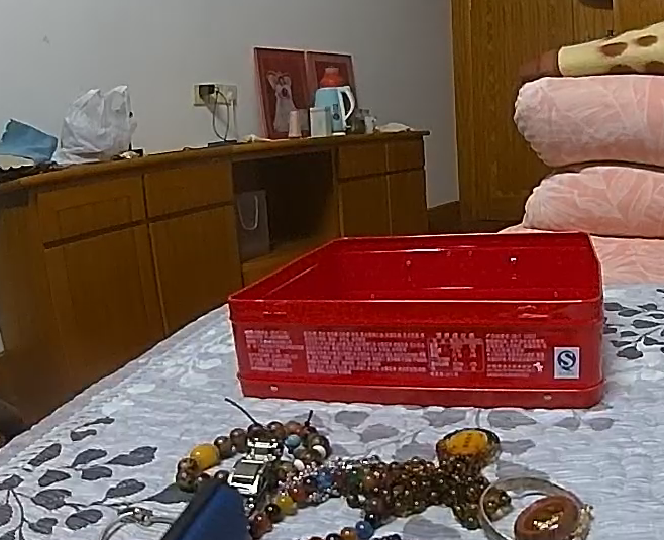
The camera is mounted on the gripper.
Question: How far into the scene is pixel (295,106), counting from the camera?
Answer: Around 3.02 m.

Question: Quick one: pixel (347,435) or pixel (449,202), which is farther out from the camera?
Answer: Pixel (449,202), I'd say.

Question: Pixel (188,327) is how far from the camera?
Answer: Roughly 0.61 m.

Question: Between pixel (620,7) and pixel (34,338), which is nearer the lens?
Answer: Pixel (34,338), by the look of it.

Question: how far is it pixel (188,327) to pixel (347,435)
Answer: roughly 0.30 m

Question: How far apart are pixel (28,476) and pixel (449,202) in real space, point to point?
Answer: It comes to 4.10 m.

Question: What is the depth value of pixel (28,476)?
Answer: I'd say 0.33 m.

